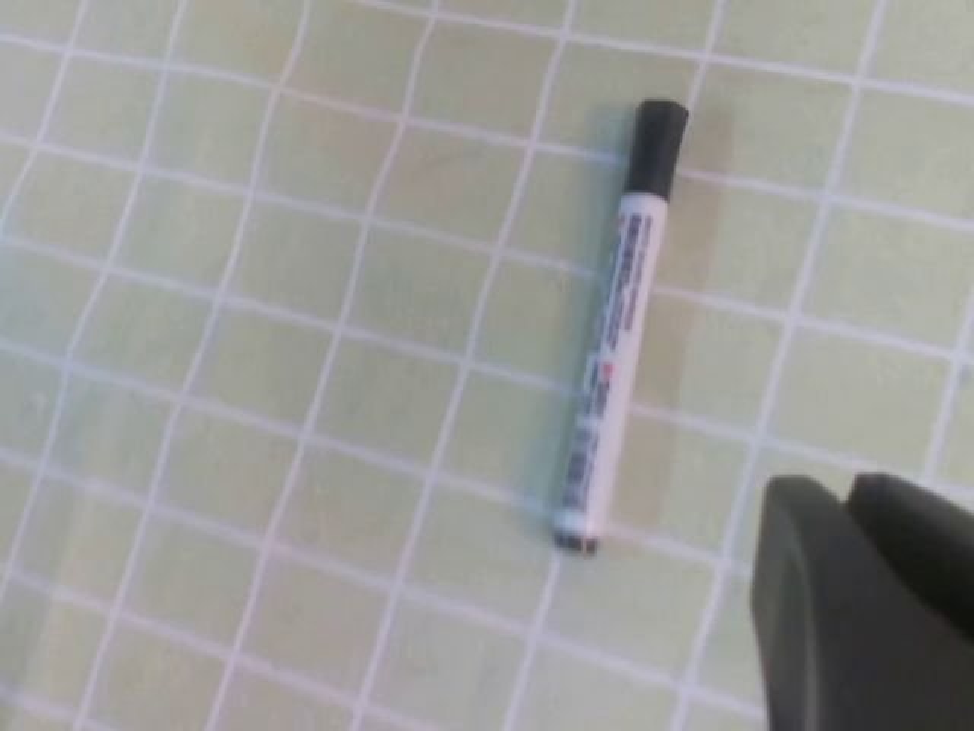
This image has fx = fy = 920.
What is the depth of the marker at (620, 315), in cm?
29.4
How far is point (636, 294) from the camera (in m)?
0.294
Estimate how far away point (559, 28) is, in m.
0.320
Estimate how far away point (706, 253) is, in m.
0.297
